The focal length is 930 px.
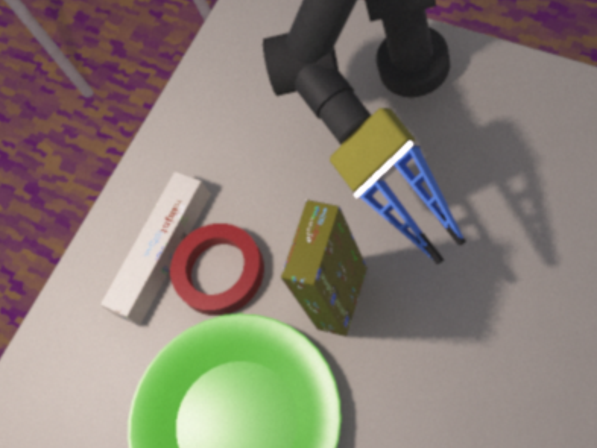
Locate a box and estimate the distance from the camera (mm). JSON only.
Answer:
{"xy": [325, 268], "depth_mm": 965}

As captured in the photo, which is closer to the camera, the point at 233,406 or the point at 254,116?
the point at 233,406

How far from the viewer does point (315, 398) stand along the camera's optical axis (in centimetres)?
106.7

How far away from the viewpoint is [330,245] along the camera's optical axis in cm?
96.5

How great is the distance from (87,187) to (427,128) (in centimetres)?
137.3

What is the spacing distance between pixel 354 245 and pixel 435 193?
109mm

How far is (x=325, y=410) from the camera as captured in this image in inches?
41.50

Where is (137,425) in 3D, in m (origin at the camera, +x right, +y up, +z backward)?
(-0.191, -0.239, -1.096)

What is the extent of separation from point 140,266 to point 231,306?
12.7 cm

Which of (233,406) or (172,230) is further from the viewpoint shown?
(172,230)

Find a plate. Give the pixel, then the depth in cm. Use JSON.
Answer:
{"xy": [234, 424], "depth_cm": 108.5}

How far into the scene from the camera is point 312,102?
42.39 inches

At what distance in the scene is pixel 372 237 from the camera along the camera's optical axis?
3.755 ft

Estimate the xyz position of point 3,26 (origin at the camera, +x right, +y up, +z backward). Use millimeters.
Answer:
(-843, 565, -2655)

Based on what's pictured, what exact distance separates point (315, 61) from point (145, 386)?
0.435m

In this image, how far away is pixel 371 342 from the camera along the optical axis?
1.091m

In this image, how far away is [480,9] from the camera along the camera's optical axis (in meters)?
2.310

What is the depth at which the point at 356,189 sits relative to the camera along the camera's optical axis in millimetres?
1063
